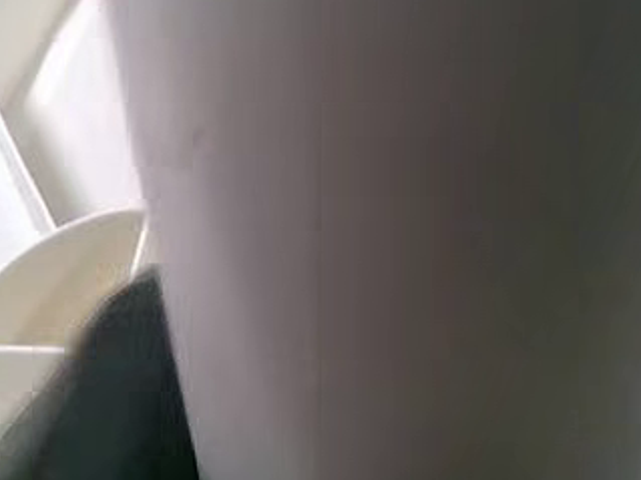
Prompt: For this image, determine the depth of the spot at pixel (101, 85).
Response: 239 mm

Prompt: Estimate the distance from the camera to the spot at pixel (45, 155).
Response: 210 mm

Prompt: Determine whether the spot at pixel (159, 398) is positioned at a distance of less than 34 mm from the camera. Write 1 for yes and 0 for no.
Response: 0

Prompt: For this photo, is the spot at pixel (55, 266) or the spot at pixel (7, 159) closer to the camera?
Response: The spot at pixel (55, 266)

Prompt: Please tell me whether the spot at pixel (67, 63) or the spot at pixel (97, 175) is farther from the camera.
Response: The spot at pixel (67, 63)

